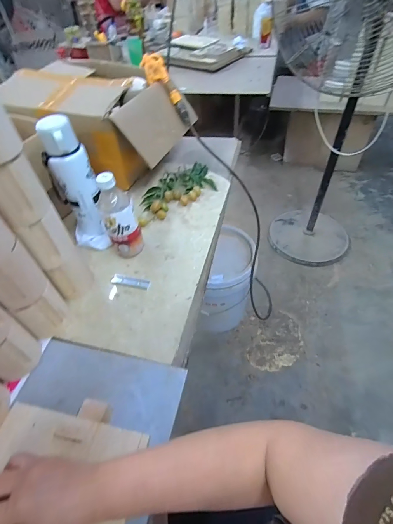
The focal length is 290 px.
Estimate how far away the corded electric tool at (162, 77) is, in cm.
77.8
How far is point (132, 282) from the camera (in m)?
0.597
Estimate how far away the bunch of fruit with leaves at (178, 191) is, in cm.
76.5
